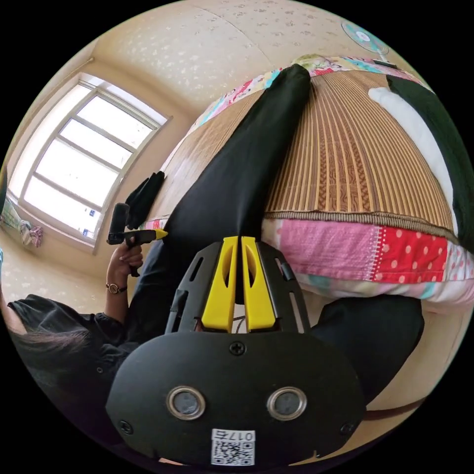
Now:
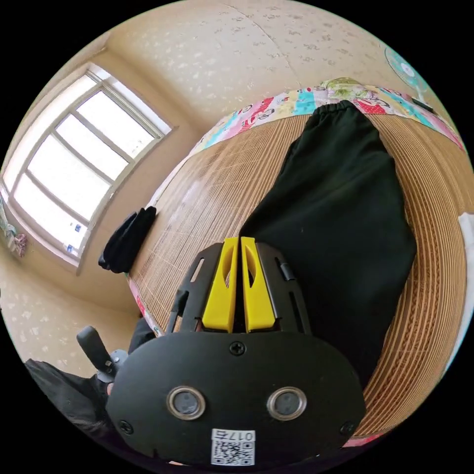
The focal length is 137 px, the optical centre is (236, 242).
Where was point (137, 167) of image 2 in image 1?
[140, 155]
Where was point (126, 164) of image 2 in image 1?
[130, 154]
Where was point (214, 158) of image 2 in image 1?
[205, 129]
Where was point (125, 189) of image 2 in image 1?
[131, 174]
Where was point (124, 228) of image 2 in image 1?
[137, 190]
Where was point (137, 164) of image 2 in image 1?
[140, 153]
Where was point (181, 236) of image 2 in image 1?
[183, 174]
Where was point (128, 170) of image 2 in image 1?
[133, 158]
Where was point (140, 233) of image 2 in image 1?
[150, 191]
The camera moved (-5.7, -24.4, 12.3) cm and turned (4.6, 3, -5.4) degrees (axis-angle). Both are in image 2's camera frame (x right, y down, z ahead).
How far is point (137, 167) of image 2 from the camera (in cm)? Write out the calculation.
In image 1: (140, 155)
Lens distortion: too large to triangulate
Estimated depth ~ 105.0 cm
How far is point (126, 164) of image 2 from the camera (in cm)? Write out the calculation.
In image 1: (130, 154)
Lens distortion: too large to triangulate
Estimated depth ~ 107.2 cm
